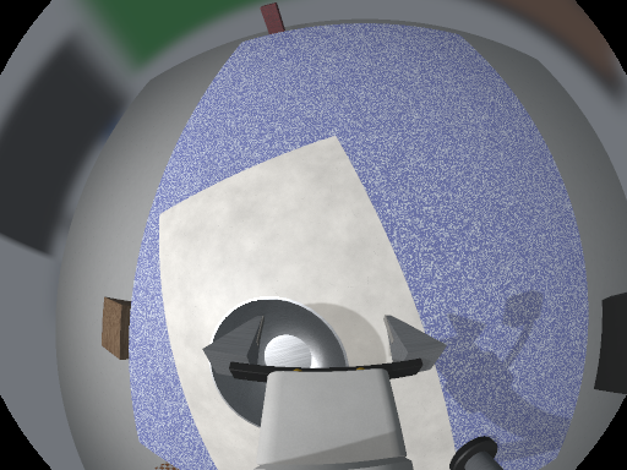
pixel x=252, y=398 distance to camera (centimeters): 24.0
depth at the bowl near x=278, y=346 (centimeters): 28.9
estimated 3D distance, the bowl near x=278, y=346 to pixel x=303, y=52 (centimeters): 84.0
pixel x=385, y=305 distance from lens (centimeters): 28.8
